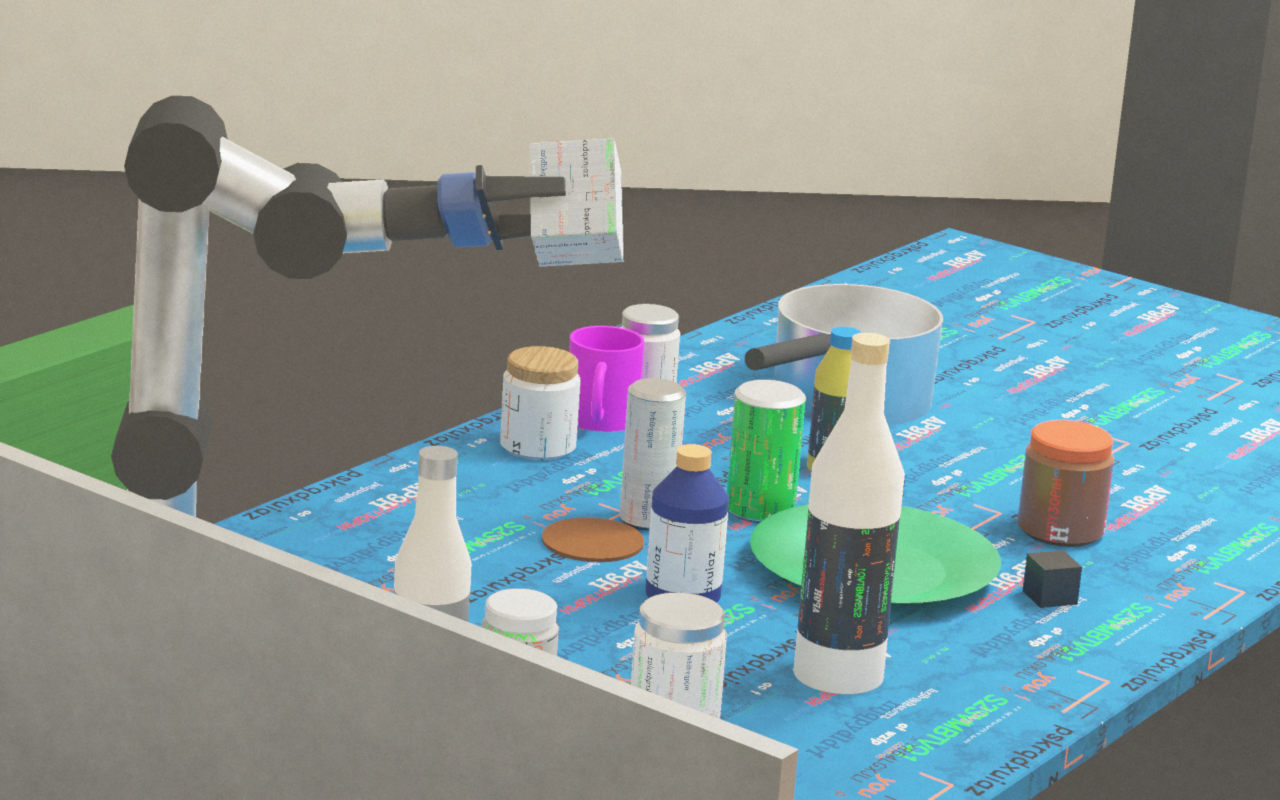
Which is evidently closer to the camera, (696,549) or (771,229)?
(696,549)

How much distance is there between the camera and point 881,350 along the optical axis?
2.58m

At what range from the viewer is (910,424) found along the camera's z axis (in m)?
3.26

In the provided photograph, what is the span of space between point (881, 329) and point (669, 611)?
900 millimetres

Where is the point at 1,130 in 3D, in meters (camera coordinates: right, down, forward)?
(-1.277, -0.539, 6.402)

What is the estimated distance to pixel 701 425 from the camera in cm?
322.3

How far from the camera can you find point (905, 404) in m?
3.26

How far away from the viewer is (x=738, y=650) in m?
2.73

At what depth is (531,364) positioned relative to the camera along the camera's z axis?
10.110ft

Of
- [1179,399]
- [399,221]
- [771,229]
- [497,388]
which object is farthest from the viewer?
[771,229]

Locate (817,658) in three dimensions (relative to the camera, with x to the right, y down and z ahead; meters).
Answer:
(0.148, 0.215, 2.662)

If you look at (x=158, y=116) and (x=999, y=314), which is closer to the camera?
(x=158, y=116)

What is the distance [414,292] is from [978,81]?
1.39 metres

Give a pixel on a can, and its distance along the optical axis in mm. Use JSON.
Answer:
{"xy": [765, 449], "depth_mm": 2965}

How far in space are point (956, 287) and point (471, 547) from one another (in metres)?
0.98

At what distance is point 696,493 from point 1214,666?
0.48 meters

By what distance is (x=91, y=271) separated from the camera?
5.87 metres

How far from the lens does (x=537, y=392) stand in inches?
121.01
